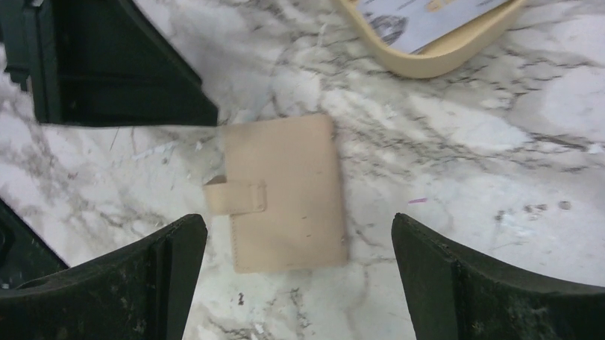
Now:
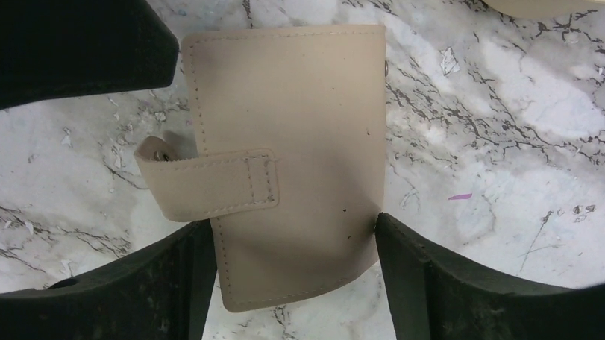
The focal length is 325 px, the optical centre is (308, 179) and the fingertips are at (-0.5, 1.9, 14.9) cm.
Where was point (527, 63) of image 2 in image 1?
[445, 103]
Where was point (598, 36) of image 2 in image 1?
[495, 80]
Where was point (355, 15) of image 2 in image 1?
[329, 95]
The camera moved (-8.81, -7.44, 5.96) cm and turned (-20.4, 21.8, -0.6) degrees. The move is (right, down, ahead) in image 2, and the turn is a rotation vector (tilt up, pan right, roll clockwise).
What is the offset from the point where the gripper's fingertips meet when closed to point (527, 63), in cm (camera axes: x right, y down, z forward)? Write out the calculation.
Same point in image 1: (445, 103)
Lens distortion: small
With the camera's turn undone = (445, 103) rotated by (20.4, -21.8, 0.6) degrees = (325, -23)
Disparity in x = 325 - 527 = -202 px
Pixels from centre = 325 - 308 = 17 px
Depth = (focal length * move right - pixels from centre * move ahead) / disparity = (325 * (-8.81) - 17 * 5.96) / (-202) = (-2863.25 - 101.32) / (-202) = -2964.57 / (-202) = 14.7 cm
Right of the camera ~ 10.1 cm
Down from the camera ~ -5.3 cm
Offset = (right, down, depth) - fingertips = (10.1, -5.3, 14.7) - (-0.5, 1.9, 14.9) = (10.6, -7.2, -0.2) cm
Between the fingers? no
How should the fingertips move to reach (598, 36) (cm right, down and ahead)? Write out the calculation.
Same point in image 1: (495, 80)
Lens distortion: small
With the camera's turn undone = (495, 80) rotated by (20.4, -21.8, 0.6) degrees = (373, -41)
Disparity in x = 373 - 598 = -225 px
Pixels from centre = 373 - 308 = 65 px
Depth = (focal length * move right - pixels from centre * move ahead) / disparity = (325 * (-8.81) - 65 * 5.96) / (-225) = (-2863.25 - 387.4) / (-225) = -3250.65 / (-225) = 14.4 cm
Right of the camera ~ 13.0 cm
Down from the camera ~ -6.4 cm
Offset = (right, down, depth) - fingertips = (13.0, -6.4, 14.4) - (-0.5, 1.9, 14.9) = (13.5, -8.3, -0.5) cm
Between the fingers? no
